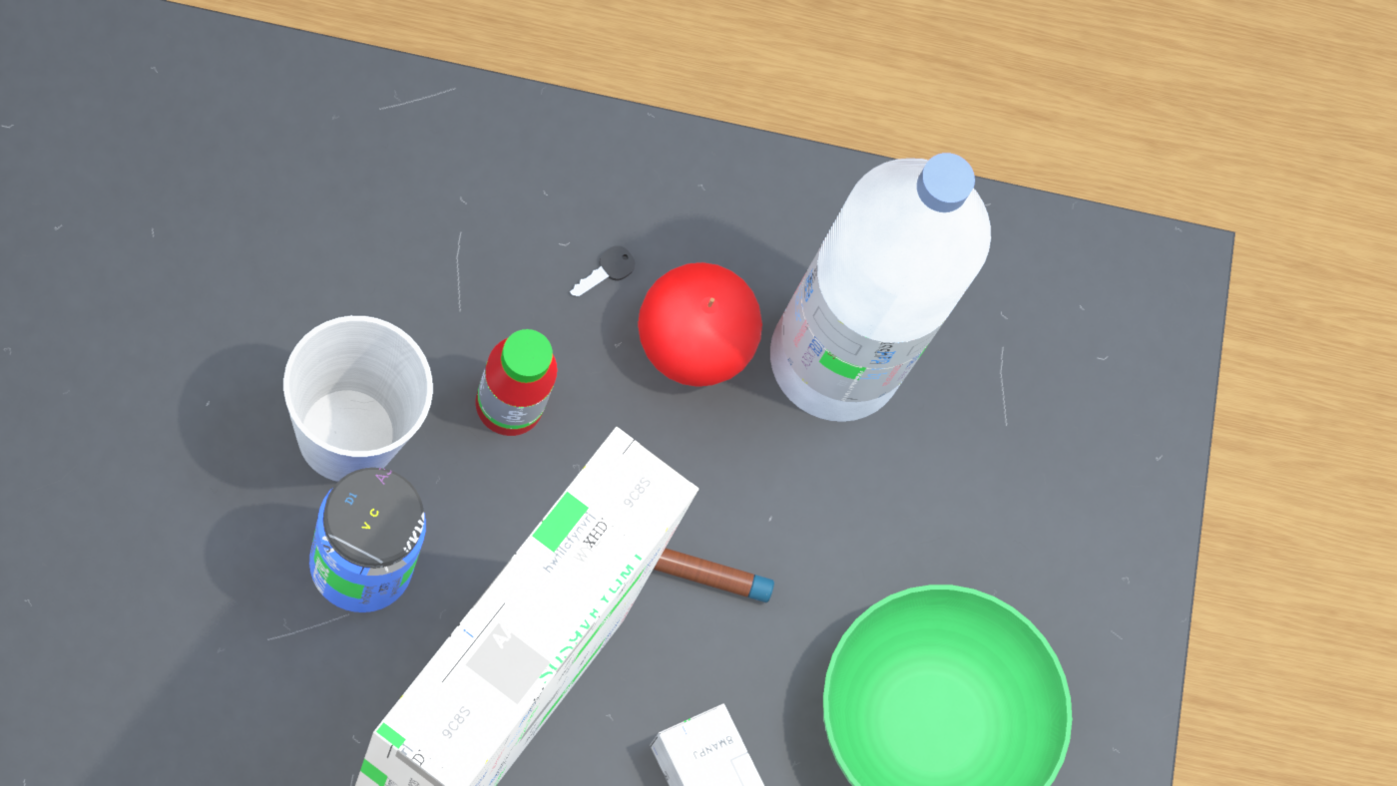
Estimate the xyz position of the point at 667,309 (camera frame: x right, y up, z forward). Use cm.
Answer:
(-2.0, 5.2, 212.3)

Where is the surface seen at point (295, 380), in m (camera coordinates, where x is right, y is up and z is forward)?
(-0.244, 0.008, 2.061)

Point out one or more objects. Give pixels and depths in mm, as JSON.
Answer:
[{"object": "jar", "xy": [367, 540], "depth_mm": 1996}, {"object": "bowl", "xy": [946, 694], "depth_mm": 2138}]

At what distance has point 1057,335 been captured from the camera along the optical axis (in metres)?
2.233

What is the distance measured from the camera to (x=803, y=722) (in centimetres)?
212.1

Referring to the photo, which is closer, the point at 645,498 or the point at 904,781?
the point at 645,498

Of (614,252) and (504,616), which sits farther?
(614,252)

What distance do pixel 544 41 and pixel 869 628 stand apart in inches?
42.72

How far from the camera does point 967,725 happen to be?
213.4cm

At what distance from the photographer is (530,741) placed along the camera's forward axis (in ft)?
6.852

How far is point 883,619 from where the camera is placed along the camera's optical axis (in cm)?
212.2

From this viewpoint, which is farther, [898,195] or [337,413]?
[337,413]

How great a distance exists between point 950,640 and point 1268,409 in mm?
1005

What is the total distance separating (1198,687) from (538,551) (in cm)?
127.5

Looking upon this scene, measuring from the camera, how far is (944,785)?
2.118 metres

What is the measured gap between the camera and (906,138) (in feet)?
10.161

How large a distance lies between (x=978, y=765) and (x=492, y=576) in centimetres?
32.6

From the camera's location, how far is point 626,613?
2.091 metres
